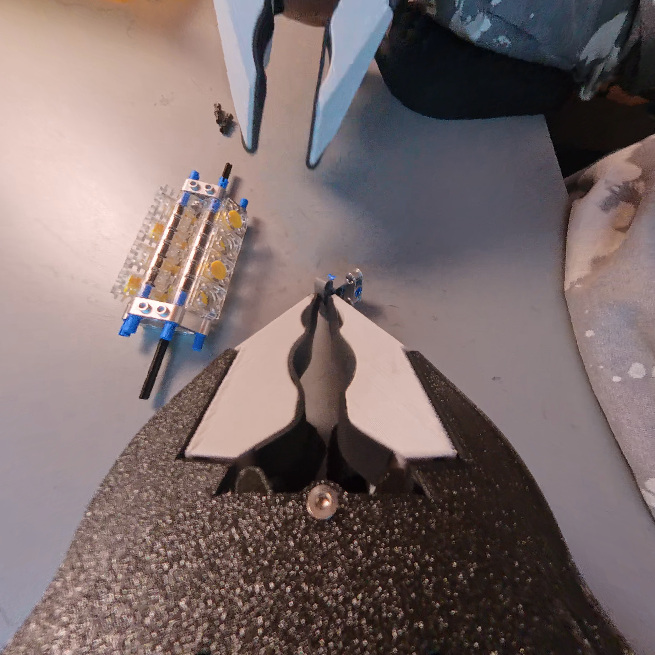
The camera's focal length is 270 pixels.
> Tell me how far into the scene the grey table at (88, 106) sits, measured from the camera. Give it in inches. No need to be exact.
7
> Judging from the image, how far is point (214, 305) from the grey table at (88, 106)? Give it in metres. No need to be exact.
0.18
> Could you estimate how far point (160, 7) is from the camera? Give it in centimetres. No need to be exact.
23
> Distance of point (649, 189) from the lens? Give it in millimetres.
185
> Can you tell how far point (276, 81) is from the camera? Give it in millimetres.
219
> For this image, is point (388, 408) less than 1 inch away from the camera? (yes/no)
no
